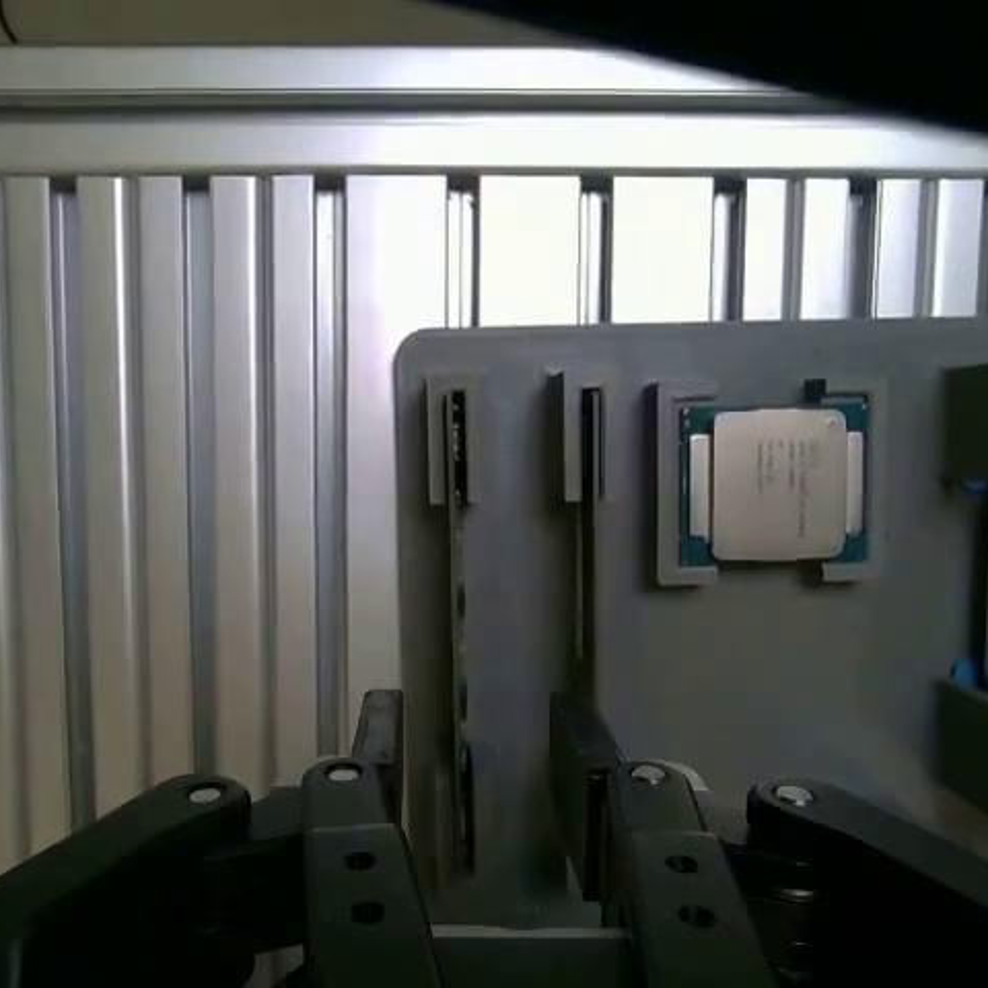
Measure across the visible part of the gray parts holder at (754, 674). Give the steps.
True span ≈ 17.1 cm
Edge pixels: (402, 629), (970, 618)
Apparent span = √((970 − 402)² + (629 − 618)²) = 568 px
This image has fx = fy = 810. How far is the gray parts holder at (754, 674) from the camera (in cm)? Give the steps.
Depth = focal length × true span ÷ apparent span = 810 × 17.1 ÷ 568 = 24.4 cm
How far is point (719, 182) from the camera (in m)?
0.244
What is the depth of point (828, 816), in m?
0.097
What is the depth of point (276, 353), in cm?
24.6
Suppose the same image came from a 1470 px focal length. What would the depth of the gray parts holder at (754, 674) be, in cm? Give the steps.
Depth = focal length × true span ÷ apparent span = 1470 × 17.1 ÷ 568 = 44.3 cm
